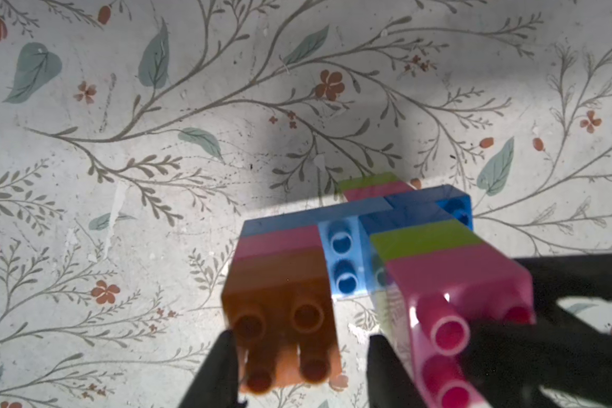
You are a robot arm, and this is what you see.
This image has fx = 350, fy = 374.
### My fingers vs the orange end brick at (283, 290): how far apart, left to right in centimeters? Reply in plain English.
It comes to 0.8 cm left.

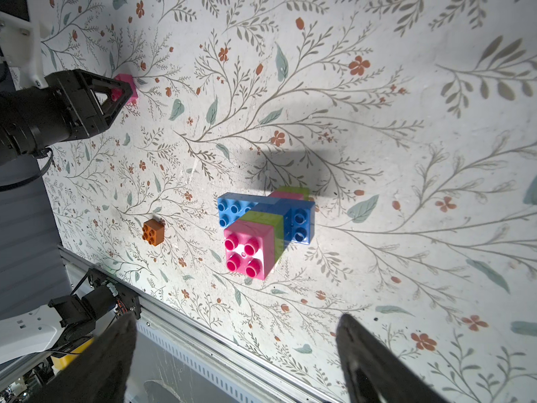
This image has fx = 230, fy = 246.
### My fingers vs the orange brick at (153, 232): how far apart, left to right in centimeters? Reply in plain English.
It comes to 14.7 cm left.

